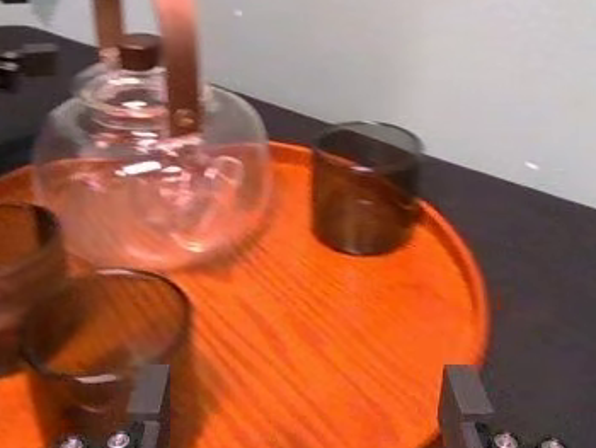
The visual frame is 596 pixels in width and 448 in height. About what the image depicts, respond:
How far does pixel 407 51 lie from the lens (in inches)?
20.54

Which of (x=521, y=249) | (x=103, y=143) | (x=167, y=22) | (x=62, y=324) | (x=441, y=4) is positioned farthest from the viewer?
(x=441, y=4)

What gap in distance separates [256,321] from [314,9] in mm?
320

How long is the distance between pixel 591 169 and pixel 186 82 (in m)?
0.290

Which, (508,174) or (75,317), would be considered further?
(508,174)

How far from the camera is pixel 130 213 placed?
13.92 inches

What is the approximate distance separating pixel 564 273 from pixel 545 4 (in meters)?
0.181

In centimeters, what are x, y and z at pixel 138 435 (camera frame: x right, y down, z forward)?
(-3.7, 4.8, 15.6)

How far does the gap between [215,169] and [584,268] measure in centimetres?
22.2

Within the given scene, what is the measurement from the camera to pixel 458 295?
14.45 inches

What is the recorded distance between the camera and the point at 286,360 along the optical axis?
32.5 cm

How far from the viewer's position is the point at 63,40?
0.822 m

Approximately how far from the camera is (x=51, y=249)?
11.90 inches

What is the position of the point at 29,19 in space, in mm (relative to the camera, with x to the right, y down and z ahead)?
(-363, -277, 883)

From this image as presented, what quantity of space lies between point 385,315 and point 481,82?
22.3 centimetres

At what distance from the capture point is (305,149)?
49.9cm

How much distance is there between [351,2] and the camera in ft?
1.765

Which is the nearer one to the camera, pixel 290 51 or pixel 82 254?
pixel 82 254

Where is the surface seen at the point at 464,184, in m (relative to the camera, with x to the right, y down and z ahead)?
(0.120, -0.029, 0.488)

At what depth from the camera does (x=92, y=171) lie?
354 millimetres

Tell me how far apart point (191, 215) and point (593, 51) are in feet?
0.917

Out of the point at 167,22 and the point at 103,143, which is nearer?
the point at 167,22

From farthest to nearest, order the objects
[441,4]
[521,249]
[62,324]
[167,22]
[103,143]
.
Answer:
[441,4] > [521,249] > [103,143] > [167,22] > [62,324]
